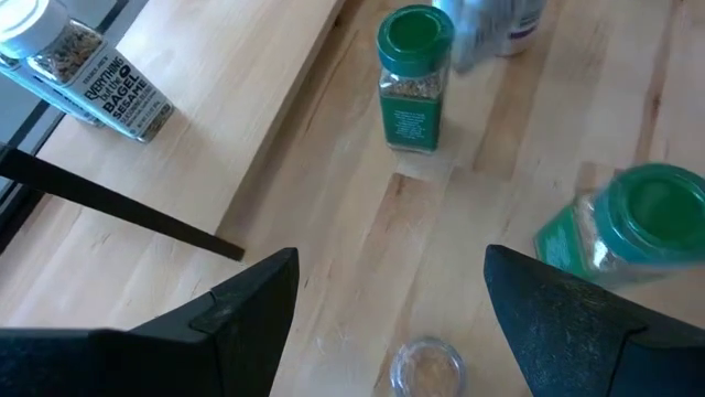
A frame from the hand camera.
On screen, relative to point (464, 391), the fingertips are higher.
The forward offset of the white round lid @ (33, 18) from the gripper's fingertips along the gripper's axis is 11.9 centimeters.
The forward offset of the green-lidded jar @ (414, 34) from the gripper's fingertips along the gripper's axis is 12.5 centimeters.
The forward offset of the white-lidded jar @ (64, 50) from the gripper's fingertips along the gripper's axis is 13.4 centimeters.
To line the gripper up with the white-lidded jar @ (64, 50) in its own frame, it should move 18.6 centimeters to the left and 6.9 centimeters up.
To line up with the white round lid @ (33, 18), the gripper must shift left.
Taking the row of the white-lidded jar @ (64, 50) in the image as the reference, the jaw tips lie below it.
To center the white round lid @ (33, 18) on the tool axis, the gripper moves 18.6 centimeters to the left and 8.4 centimeters up.
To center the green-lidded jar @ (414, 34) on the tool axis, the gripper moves 2.3 centimeters to the right and 7.6 centimeters up.
